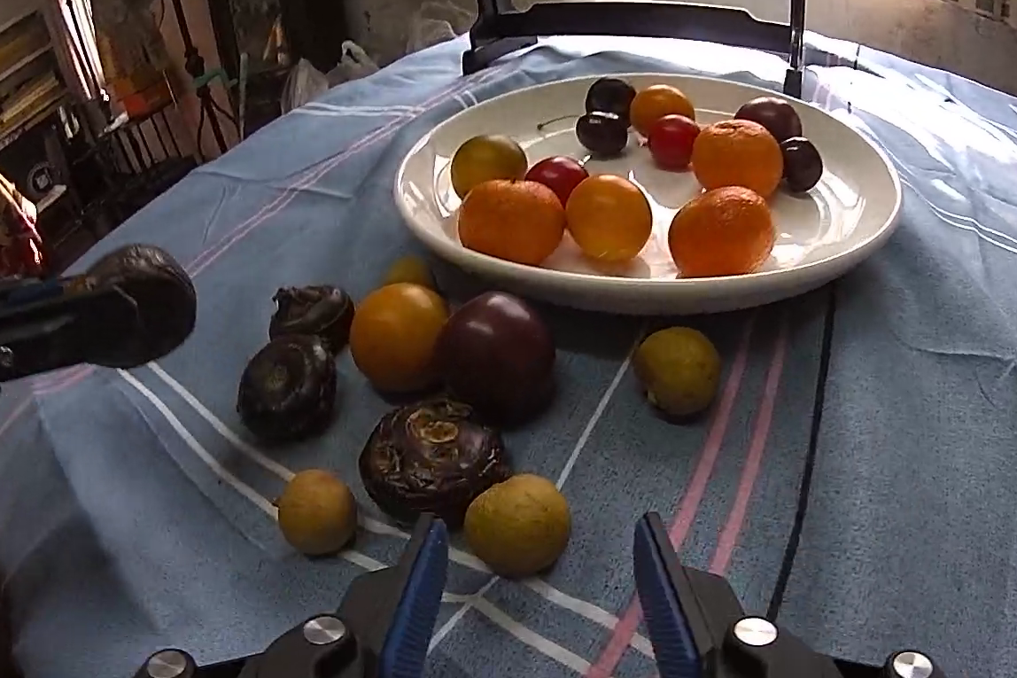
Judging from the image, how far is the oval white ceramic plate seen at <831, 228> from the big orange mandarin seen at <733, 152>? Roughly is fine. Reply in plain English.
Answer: Roughly 6 cm.
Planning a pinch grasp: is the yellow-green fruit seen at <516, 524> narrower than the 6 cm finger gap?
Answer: Yep
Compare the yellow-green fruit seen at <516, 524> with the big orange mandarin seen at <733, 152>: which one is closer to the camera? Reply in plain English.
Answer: The yellow-green fruit is closer.
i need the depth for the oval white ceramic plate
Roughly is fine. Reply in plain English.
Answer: About 22 cm from the camera.
